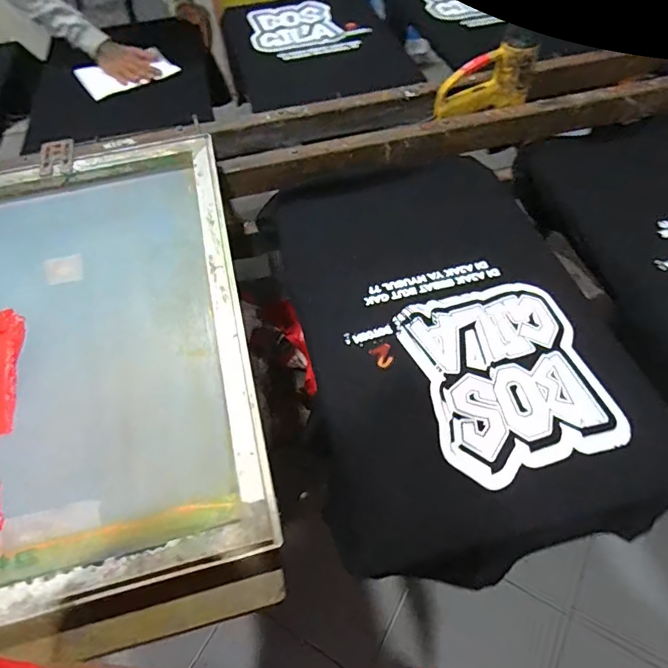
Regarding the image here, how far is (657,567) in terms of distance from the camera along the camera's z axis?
1.31 meters

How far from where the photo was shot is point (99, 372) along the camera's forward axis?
0.61 meters

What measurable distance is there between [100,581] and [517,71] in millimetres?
1011

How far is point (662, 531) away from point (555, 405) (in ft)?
3.74

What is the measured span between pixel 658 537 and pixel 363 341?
4.189ft

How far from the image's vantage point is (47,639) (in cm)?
44.9

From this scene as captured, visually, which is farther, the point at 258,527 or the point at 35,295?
the point at 35,295

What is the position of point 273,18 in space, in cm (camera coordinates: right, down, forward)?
(-16.0, -84.0, 126.1)

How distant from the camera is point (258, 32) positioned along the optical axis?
4.021ft

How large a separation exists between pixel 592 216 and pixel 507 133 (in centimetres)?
23.4

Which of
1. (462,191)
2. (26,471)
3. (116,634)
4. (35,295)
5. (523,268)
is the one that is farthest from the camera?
(462,191)

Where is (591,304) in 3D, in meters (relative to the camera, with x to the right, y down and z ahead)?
(0.378, -0.042, 0.674)

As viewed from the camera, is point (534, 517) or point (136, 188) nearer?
point (534, 517)

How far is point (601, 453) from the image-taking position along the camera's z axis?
0.53m

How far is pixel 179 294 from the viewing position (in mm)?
671

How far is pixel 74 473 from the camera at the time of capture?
574 millimetres

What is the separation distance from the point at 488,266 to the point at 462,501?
358 mm

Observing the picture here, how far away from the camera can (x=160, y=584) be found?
18.28 inches

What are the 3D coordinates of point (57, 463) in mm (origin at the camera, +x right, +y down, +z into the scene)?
(-335, 158, 566)

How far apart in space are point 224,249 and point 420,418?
0.36 m

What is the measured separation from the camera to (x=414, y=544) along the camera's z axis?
52.1cm

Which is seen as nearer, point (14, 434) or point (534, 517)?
point (534, 517)

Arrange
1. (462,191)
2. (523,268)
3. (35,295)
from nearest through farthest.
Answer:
(35,295) → (523,268) → (462,191)
